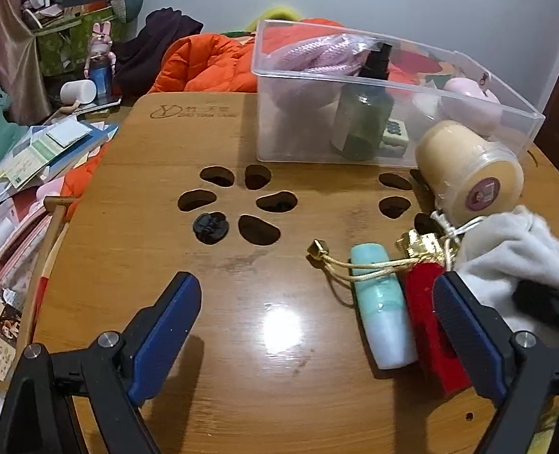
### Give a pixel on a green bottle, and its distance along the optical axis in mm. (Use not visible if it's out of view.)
column 363, row 117, 196 millimetres

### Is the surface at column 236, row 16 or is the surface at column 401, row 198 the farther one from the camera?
the surface at column 236, row 16

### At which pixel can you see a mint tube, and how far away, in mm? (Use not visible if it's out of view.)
column 382, row 307, 141 millimetres

